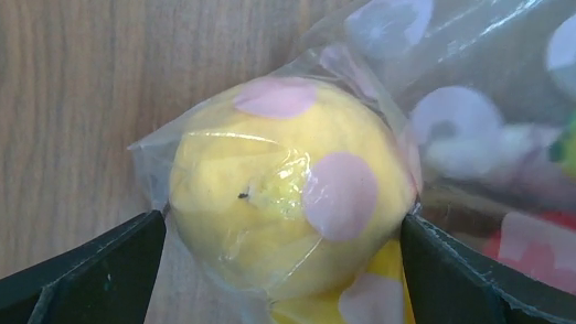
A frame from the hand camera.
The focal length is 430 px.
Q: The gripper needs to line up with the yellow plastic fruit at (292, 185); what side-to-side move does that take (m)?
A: 0.005 metres to the right
